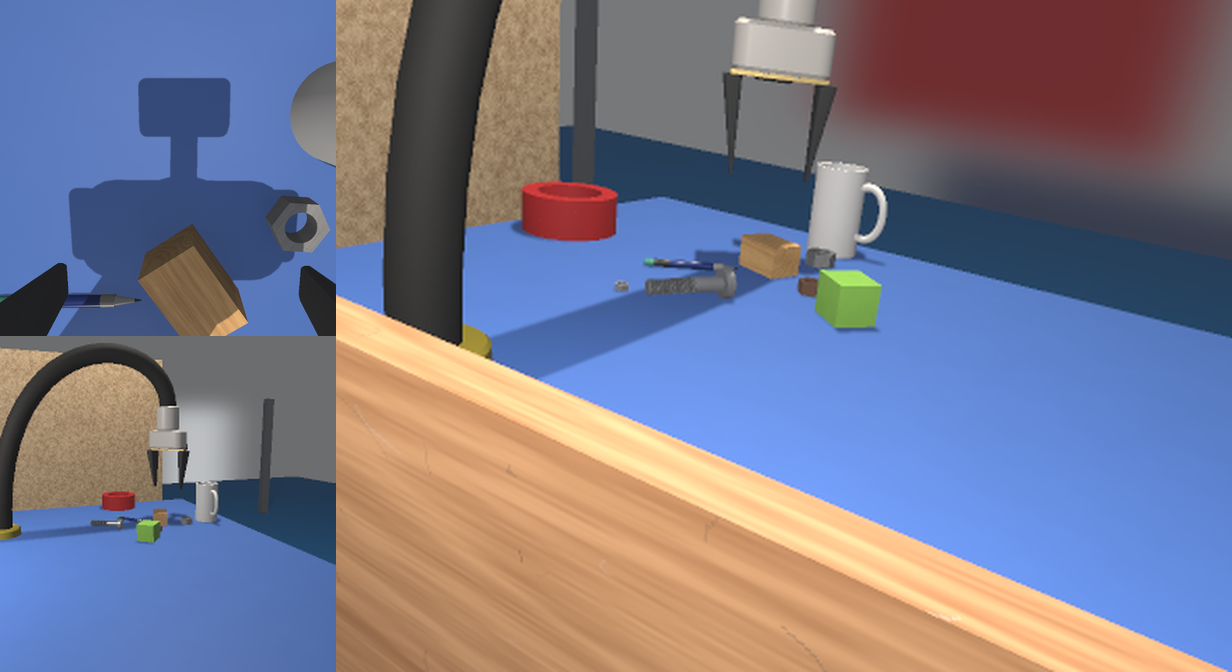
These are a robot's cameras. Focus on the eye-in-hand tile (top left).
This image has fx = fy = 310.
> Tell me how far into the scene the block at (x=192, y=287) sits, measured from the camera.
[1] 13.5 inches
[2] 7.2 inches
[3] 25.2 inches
2
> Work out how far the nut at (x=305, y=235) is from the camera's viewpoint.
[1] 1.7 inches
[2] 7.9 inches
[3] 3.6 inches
2
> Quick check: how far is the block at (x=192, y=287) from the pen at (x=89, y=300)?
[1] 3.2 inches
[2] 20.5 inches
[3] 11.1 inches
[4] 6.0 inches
1
